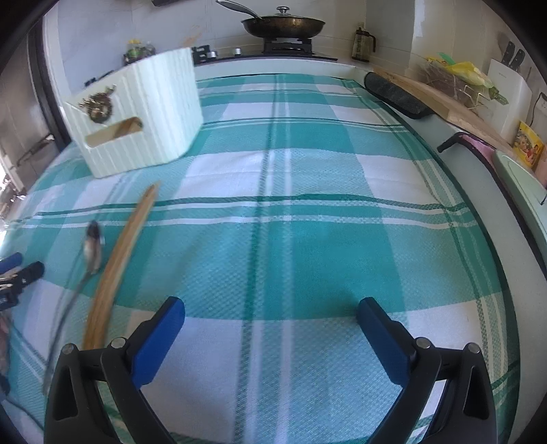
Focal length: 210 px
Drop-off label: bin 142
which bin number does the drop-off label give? The label gives bin 142.
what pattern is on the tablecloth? Plaid in teal, blue and white
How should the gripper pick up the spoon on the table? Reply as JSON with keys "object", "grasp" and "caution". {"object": "spoon", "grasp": "close the fingers across the middle of the handle", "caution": "avoid dragging the sticks lying beside it"}
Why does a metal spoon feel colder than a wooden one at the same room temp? Metal conducts heat away from your hand faster than wood does.
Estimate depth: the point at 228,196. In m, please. 0.170
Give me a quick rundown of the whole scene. A gripper with blue-padded fingers is over a table covered with a patterned cloth. A spoon, some thin wooden sticks and a white container sit on the left side of the table. Behind it is a kitchen counter with a dark wok on a burner.
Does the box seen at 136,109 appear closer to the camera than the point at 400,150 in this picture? yes
